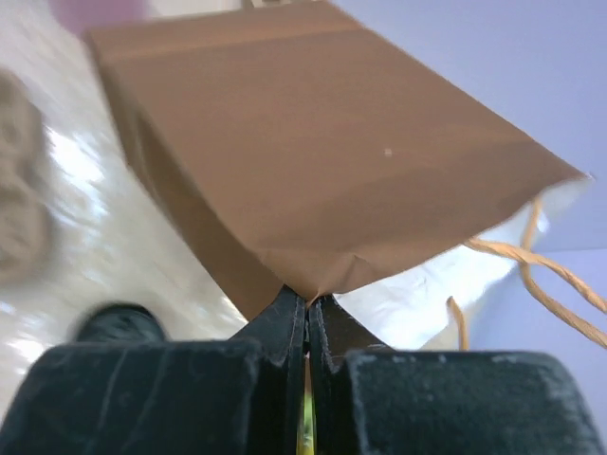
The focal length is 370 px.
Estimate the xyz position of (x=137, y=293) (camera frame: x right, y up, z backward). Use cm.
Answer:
(-20.2, -7.0, -43.0)

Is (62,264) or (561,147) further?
(561,147)

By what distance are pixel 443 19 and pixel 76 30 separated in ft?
1.519

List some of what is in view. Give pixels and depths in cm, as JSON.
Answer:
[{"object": "bag", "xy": [313, 142], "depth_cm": 20.2}]

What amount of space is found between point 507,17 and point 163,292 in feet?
1.774

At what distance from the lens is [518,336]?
0.618 meters

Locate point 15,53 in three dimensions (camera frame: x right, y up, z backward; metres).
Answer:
(-0.324, 0.197, -0.405)

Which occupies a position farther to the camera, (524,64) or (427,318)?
(427,318)

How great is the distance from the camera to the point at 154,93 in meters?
0.205

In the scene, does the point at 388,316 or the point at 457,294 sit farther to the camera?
the point at 457,294

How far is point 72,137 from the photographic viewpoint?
0.419 metres

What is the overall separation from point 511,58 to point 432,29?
0.116 meters

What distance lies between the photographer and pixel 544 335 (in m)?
0.587

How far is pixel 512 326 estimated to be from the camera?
0.643 metres

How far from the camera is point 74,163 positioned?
0.417 m

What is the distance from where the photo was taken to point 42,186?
40.2 centimetres

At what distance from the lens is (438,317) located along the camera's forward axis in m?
0.612

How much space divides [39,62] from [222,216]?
0.406 meters
